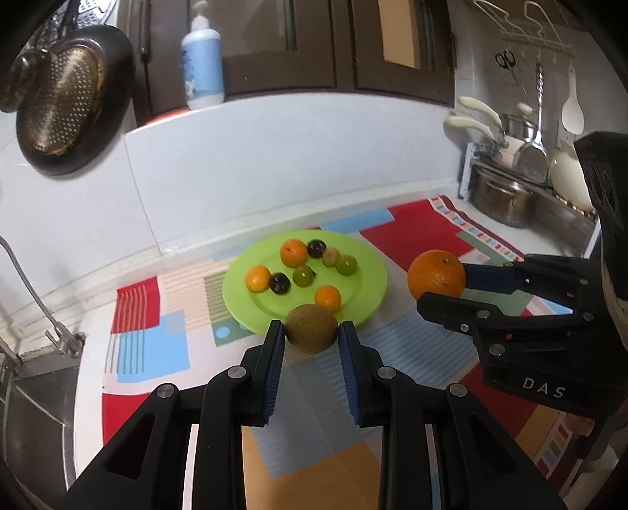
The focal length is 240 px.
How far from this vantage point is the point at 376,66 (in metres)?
0.361

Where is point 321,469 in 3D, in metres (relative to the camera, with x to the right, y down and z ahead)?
(0.009, 0.167, 0.145)

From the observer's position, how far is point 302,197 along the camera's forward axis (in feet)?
1.331

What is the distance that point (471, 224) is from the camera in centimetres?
45.0

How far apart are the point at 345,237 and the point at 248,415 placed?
1.126ft

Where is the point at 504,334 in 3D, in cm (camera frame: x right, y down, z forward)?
(9.0, 3.2, 8.1)

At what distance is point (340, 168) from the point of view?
0.402m

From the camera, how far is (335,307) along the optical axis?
269 millimetres

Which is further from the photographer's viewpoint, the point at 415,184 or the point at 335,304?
the point at 415,184

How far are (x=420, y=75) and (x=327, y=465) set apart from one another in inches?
28.57

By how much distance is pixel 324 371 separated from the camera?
0.224 meters

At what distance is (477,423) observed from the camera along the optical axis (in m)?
0.046

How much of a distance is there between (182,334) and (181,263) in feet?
0.437

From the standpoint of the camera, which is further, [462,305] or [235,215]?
[235,215]

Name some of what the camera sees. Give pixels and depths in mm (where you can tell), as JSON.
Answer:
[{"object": "brown kiwi", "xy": [311, 328], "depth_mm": 115}, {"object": "tabletop", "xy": [550, 239]}, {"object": "green plate", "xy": [365, 290], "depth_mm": 295}]

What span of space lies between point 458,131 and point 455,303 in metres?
0.584

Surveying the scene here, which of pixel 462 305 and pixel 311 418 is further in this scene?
pixel 311 418

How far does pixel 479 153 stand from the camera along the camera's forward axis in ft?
1.548
